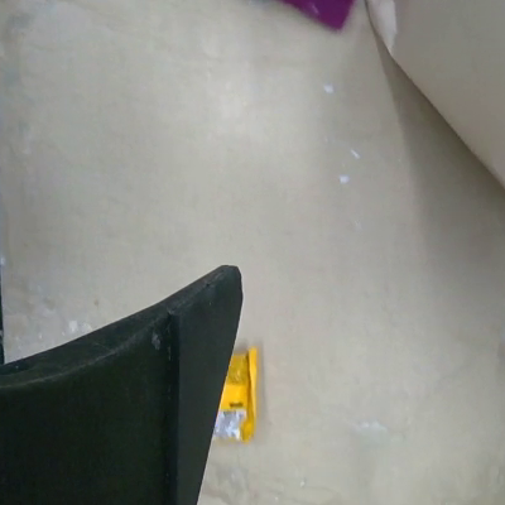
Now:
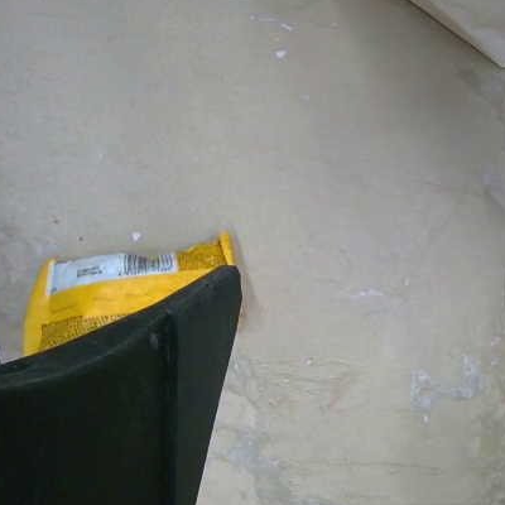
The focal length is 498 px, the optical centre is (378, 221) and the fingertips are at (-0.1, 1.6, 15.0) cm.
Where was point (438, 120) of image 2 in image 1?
[473, 271]
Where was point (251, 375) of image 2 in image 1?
[245, 487]
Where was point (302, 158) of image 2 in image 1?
[341, 284]
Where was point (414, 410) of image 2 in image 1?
out of view
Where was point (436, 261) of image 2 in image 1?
[440, 406]
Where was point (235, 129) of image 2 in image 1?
[286, 245]
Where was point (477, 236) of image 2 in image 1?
[484, 389]
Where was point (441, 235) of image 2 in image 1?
[450, 382]
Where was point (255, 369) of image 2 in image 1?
[250, 481]
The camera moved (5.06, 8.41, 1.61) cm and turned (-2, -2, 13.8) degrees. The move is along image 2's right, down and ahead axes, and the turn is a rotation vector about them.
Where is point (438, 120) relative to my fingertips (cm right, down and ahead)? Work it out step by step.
Same point in image 1: (473, 271)
Lens distortion: small
With the camera's turn undone = (473, 271) rotated by (2, 2, -13.8) degrees = (498, 228)
Parallax in y = 228 - 120 = 108 px
Pixels from centre = 228 - 221 = 7 px
Depth = (focal length · move down - pixels from centre · move ahead) / parallax = (498 · 8.41 - 7 · 1.61) / 108 = (4188.18 - 11.27) / 108 = 4176.91 / 108 = 38.7 cm
Right of the camera = (x - centre x) · depth / focal length = (438 - 378) · 38.7 / 498 = 4.7 cm
Down from the camera = (y - centre y) · depth / focal length = (120 - 221) · 38.7 / 498 = -7.8 cm
Offset = (right, down, depth) - fingertips = (4.7, -7.8, 38.7) - (-0.1, 1.6, 15.0) = (4.8, -9.4, 23.7) cm
Would the fingertips close on that exact spot? no
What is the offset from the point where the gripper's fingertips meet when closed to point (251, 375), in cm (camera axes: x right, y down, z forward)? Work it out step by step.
Same point in image 1: (245, 487)
Lens distortion: small
With the camera's turn undone = (245, 487) rotated by (2, 2, -13.8) degrees = (329, 485)
Parallax in y = 485 - 375 = 110 px
Pixels from centre = 485 - 221 = 264 px
Depth = (focal length · move down - pixels from centre · move ahead) / parallax = (498 · 8.41 - 264 · 1.61) / 110 = (4188.18 - 425.04) / 110 = 3763.14 / 110 = 34.2 cm
Right of the camera = (x - centre x) · depth / focal length = (251 - 378) · 34.2 / 498 = -8.7 cm
Down from the camera = (y - centre y) · depth / focal length = (375 - 221) · 34.2 / 498 = 10.6 cm
Offset = (right, down, depth) - fingertips = (-8.7, 10.6, 34.2) - (-0.1, 1.6, 15.0) = (-8.6, 9.0, 19.2) cm
Would the fingertips close on that exact spot? no
